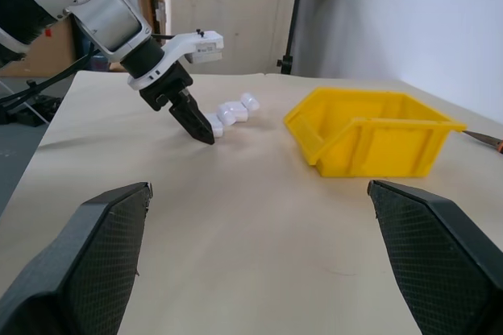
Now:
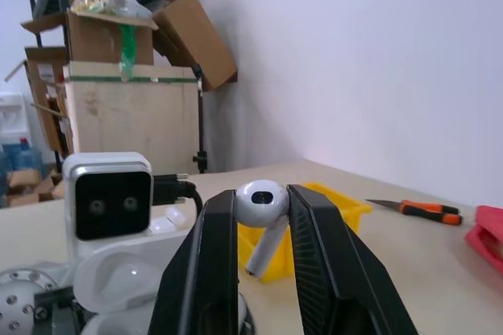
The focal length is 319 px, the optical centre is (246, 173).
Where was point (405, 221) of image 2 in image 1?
[502, 160]
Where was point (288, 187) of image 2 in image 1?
on the gripper
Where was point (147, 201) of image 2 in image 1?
moved
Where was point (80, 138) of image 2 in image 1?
[172, 21]
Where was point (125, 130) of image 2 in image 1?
[215, 19]
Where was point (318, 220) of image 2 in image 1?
on the gripper
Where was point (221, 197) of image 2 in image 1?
on the gripper
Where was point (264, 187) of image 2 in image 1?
moved
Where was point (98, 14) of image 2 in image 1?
out of view
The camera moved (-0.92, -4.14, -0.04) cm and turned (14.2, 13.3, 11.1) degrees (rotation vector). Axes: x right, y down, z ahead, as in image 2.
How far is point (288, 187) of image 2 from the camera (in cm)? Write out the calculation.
Match in image 1: it moves with the camera, so can't triangulate
Estimated depth: about 10.1 cm
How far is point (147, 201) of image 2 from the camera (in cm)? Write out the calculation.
Match in image 1: it moved, so can't triangulate
Estimated depth: about 18.1 cm
